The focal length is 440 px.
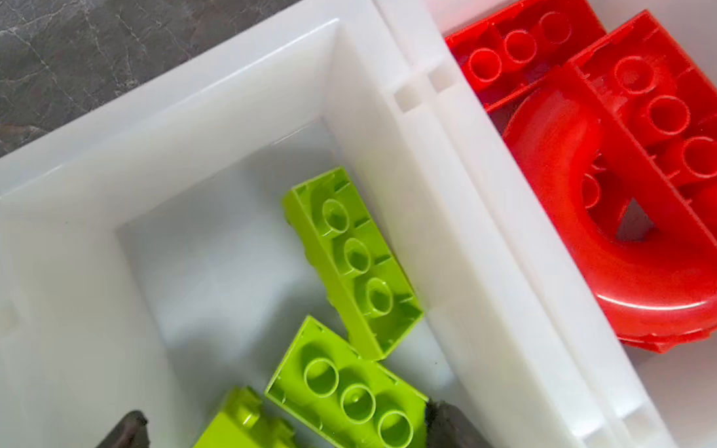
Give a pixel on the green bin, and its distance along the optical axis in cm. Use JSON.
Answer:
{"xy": [139, 120], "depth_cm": 10.3}

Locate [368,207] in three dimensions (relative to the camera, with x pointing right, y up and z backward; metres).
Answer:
(0.002, 0.007, -0.180)

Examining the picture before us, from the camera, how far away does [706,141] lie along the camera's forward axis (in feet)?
0.530

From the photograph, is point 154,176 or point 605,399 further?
point 154,176

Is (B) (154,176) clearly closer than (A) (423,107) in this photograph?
No

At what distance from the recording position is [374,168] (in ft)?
0.497

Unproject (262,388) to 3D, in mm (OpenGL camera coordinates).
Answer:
(-39, -60, -175)

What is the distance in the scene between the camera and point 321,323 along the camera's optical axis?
0.167m

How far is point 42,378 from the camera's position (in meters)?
0.097

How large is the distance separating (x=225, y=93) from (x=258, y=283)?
0.281 feet

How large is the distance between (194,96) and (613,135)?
14.0cm

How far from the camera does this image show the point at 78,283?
0.403 ft

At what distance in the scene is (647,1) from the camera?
0.177 metres

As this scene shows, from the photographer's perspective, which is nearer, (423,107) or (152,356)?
(423,107)

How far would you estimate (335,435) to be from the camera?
165 millimetres

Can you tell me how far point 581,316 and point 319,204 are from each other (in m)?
0.088

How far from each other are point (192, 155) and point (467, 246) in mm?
91

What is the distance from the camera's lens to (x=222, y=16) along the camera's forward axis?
7.36 inches
